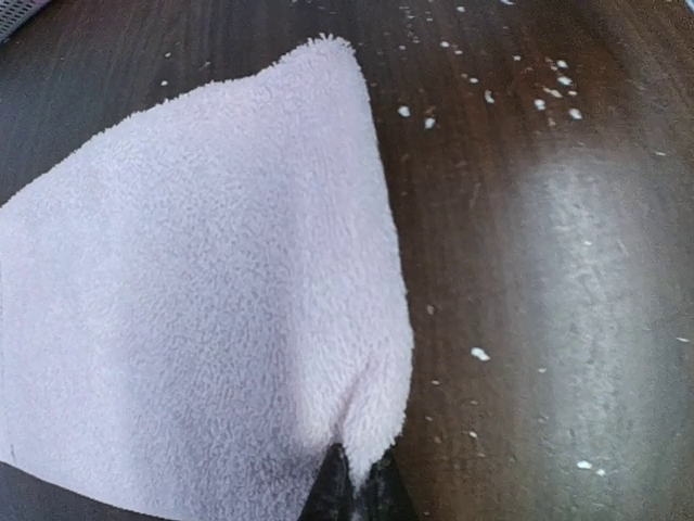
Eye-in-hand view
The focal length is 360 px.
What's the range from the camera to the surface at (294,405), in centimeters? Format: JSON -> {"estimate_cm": 10.2}
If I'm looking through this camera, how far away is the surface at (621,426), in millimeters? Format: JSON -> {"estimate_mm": 85}
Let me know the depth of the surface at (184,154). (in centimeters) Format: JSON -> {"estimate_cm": 12.7}
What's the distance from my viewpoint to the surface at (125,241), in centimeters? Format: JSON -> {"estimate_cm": 12.6}
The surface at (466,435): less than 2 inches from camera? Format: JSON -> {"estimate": false}
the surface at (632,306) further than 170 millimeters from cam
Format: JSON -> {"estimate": false}
